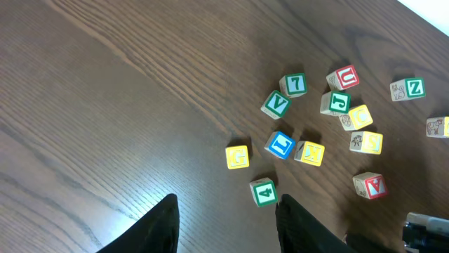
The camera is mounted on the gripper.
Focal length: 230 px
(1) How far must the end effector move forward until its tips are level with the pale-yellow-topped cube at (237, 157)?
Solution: 19.9 cm
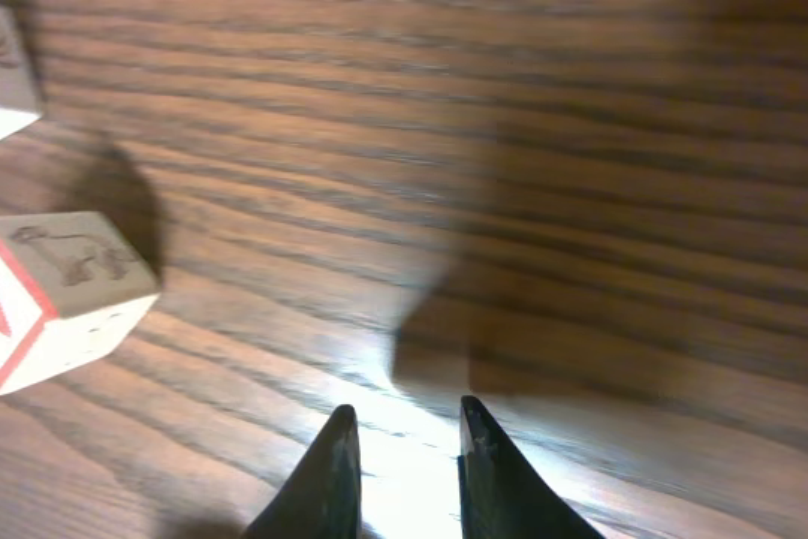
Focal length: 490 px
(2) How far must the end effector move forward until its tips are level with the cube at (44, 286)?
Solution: 1.7 cm
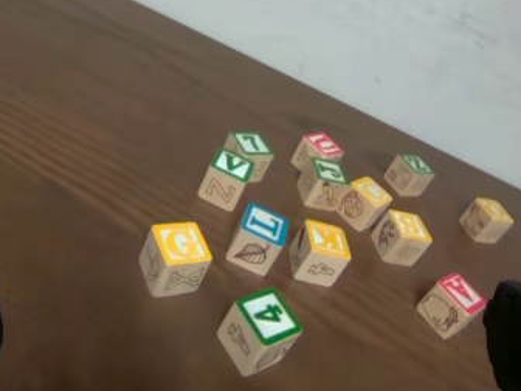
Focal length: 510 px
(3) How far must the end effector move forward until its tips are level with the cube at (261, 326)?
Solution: 12.3 cm
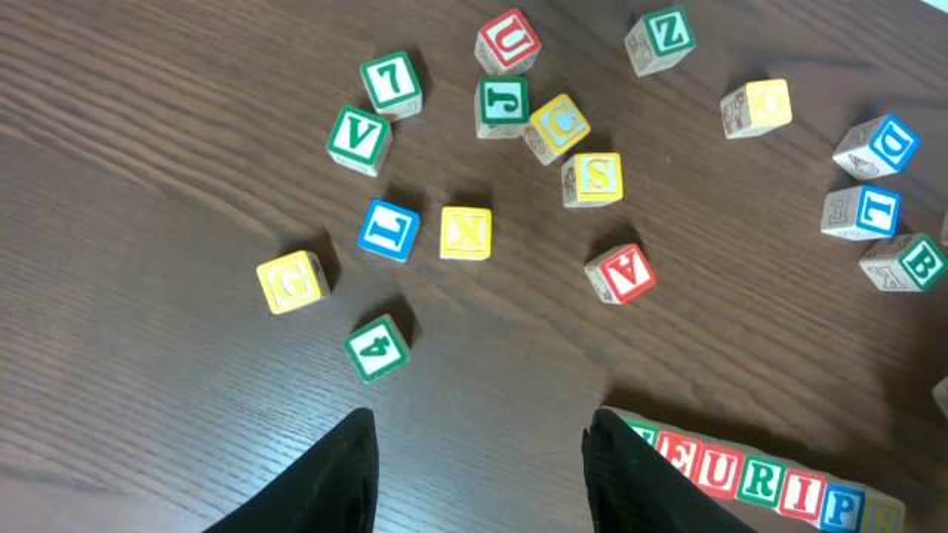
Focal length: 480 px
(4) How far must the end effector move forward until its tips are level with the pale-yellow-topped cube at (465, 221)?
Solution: 20.4 cm
